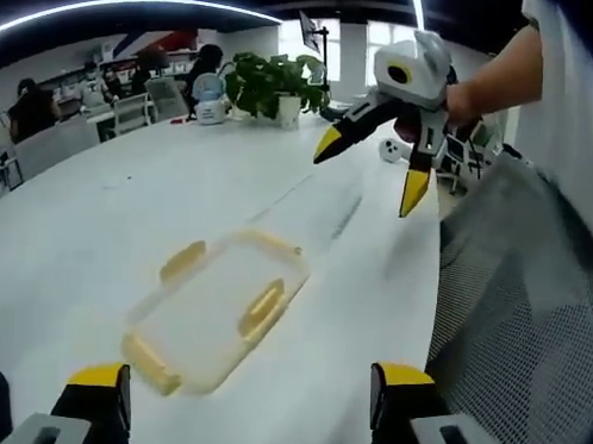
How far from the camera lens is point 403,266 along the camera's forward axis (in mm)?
286

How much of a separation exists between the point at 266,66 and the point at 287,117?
0.203 metres

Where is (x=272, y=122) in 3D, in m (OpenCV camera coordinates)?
(-0.082, -0.379, 0.899)

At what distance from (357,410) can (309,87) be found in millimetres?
886

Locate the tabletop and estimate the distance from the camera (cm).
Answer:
(99,223), 31.4 cm

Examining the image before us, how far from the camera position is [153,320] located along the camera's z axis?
0.191 meters

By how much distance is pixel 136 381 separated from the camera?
0.139 metres

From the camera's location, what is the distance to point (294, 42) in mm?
4874

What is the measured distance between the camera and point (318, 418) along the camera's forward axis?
0.139 m

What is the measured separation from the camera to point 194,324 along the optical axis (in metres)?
0.195

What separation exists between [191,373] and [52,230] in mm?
392

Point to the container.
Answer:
(216, 325)

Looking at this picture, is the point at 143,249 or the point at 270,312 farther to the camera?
the point at 143,249

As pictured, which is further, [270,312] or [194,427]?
[270,312]

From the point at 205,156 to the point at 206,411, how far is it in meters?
0.544

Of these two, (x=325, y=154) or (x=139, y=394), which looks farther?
(x=325, y=154)

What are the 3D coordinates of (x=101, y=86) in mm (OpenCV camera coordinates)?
(-2854, -2251, 2609)

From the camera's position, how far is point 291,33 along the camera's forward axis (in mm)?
4788

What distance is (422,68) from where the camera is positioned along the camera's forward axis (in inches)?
7.76
